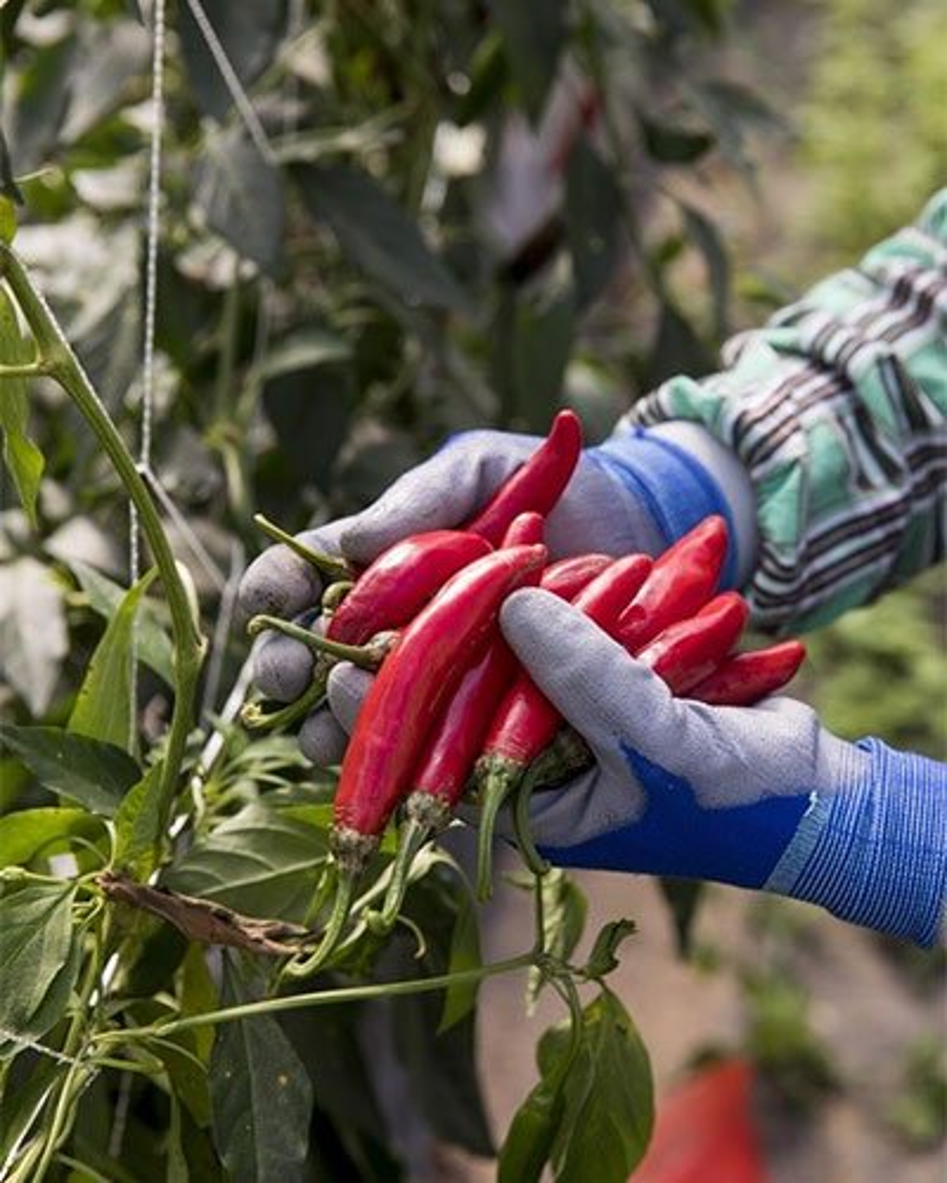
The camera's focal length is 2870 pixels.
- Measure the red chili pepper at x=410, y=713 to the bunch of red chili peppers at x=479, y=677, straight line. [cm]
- Roughly 2.8 cm.
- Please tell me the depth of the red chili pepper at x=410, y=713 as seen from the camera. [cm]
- The red chili pepper at x=410, y=713 sits about 80.7 cm away.
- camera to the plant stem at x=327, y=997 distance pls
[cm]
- The camera is 81.0 cm from the plant stem at x=327, y=997.
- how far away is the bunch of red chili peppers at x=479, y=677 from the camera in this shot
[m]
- I'd estimate 0.825 m.
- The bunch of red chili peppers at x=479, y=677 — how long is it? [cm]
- I'd say 17.7 cm.
